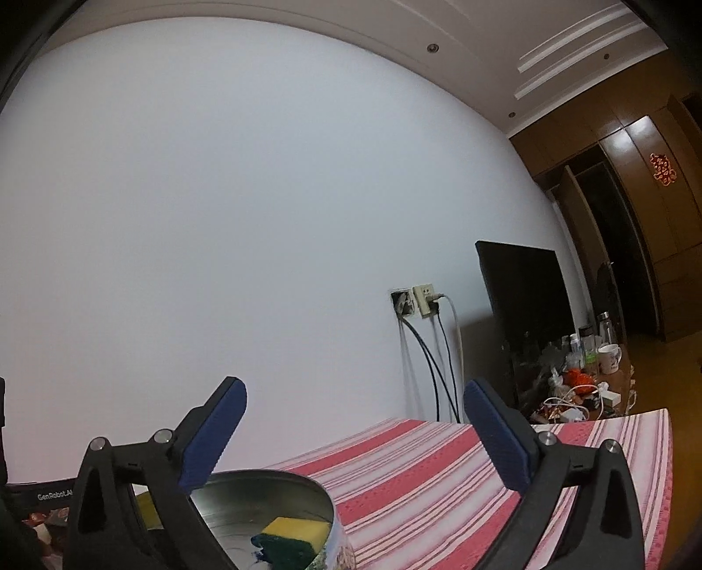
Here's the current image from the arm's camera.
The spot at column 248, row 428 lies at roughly forty-one centimetres from the camera.
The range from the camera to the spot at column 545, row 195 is one hundred seventy-nine centimetres.
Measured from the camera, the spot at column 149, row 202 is thirty-nine centimetres away.
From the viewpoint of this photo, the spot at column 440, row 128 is one hundred four centimetres away.
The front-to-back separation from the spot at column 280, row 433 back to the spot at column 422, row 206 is thirty-four centimetres.
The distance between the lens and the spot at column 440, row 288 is seventy-two centimetres.
